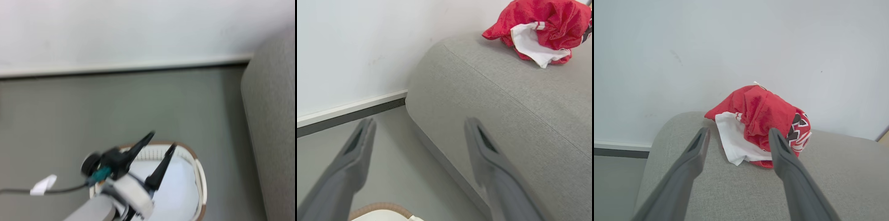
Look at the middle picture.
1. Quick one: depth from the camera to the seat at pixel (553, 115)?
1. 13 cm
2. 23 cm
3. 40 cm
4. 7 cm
3
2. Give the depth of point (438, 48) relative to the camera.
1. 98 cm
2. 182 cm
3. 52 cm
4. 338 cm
3
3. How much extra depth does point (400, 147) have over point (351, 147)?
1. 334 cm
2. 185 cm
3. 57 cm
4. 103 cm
3
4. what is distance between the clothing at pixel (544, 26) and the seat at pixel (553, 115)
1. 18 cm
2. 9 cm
1
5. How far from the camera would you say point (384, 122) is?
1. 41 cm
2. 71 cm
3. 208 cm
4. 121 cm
2
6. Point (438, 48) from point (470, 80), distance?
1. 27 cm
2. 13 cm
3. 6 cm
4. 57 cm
2
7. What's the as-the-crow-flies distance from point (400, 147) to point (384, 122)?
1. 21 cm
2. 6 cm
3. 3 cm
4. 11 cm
4
